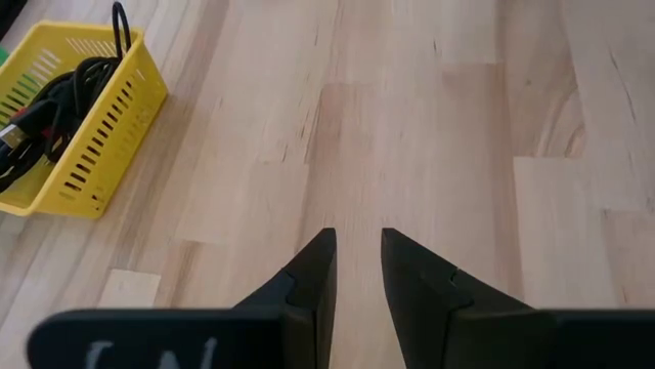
Is the yellow basket at 67,188 positioned to the left or right of the gripper in this frame?
Answer:
left
How far ahead of the fingertips, in the direction they point, is the yellow basket at 67,188 in mm? Just the number.
Answer:
107
